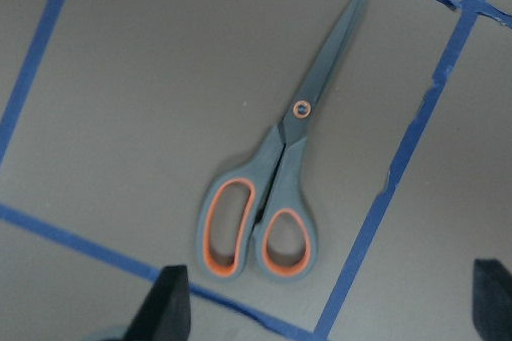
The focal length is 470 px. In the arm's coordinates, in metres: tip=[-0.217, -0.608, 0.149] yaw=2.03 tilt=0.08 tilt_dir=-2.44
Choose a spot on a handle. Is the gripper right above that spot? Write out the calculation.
Handle: pixel (285, 199)
Spot straight below the gripper: (318, 186)
Error right in the picture: about -0.021 m
Error up in the picture: about -0.005 m
Picture right, in the arm's axes = (cos(yaw), sin(yaw)) = (cos(2.03), sin(2.03)) = (-0.443, 0.896)
Picture up, in the arm's axes = (-sin(yaw), cos(yaw)) = (-0.896, -0.443)
Move = error right * picture right + error up * picture up = -0.021 * (-0.443, 0.896) + (-0.005) * (-0.896, -0.443) = (0.014, -0.017) m
Goal = tip + move = (-0.217, -0.608) + (0.014, -0.017) = (-0.203, -0.625) m
Length of the move = sqrt(0.014^2 + (-0.017)^2) = 0.022 m
Lined up (within 0.02 m)? 0.022 >= 0.02, so no
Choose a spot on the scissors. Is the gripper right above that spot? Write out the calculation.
Scissors: pixel (269, 176)
Spot straight below the gripper: (318, 186)
Error right in the picture: about -0.031 m
Error up in the picture: about 0.010 m
Picture right, in the arm's axes = (cos(yaw), sin(yaw)) = (cos(2.03), sin(2.03)) = (-0.443, 0.896)
Picture up, in the arm's axes = (-sin(yaw), cos(yaw)) = (-0.896, -0.443)
Move = error right * picture right + error up * picture up = -0.031 * (-0.443, 0.896) + 0.010 * (-0.896, -0.443) = (0.005, -0.032) m
Goal = tip + move = (-0.217, -0.608) + (0.005, -0.032) = (-0.212, -0.640) m
Length of the move = sqrt(0.005^2 + (-0.032)^2) = 0.032 m
Lined up (within 0.02 m)? 0.032 >= 0.02, so no
